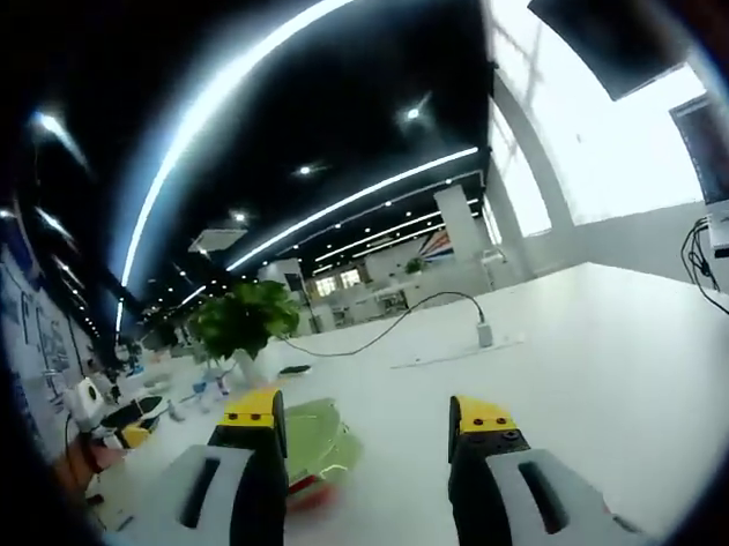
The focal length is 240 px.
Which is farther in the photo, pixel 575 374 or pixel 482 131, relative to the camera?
pixel 482 131

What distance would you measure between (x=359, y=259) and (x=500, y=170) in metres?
3.44

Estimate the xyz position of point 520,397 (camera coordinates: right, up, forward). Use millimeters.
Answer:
(198, -159, 236)

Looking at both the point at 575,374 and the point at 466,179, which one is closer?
the point at 575,374

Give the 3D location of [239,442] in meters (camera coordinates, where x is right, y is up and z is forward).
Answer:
(-0.043, -0.056, 0.059)

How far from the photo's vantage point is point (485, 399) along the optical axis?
10.64 inches

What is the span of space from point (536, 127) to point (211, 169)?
3.47 meters

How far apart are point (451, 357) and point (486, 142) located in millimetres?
4255

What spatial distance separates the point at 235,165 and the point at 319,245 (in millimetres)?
3344

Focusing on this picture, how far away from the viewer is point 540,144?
1.52 m

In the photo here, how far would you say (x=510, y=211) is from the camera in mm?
3700

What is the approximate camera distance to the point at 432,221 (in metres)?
5.30

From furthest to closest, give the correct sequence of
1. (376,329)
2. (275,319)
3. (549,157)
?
1. (549,157)
2. (376,329)
3. (275,319)

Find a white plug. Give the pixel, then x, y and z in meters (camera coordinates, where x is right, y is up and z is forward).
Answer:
(484, 335), at (0.242, -0.126, 0.442)

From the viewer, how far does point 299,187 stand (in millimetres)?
3578

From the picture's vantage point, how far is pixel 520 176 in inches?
98.25

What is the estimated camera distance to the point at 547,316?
451 mm

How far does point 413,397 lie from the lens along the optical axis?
0.36m
